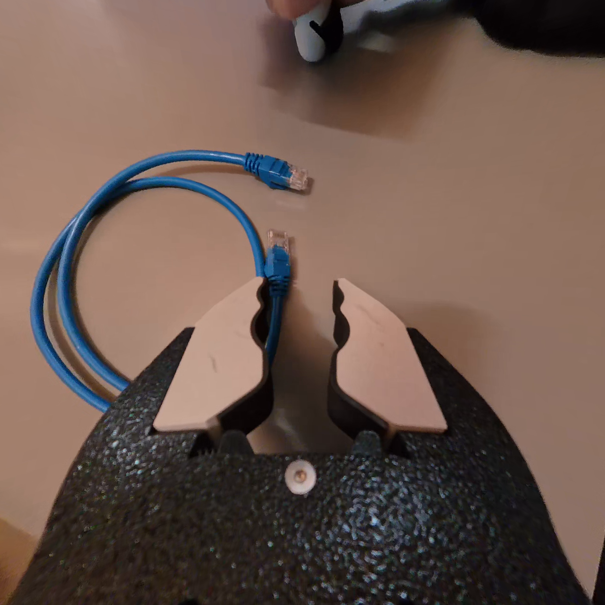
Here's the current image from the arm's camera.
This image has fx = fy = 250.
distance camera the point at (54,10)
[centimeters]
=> ~20.8 cm
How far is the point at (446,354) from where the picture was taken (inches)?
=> ~5.6 in
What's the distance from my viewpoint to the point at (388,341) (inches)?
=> ~3.4 in
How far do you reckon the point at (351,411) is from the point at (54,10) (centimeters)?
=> ~37.1 cm
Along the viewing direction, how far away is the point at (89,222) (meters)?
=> ~0.176 m
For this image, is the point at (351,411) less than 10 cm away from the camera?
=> yes
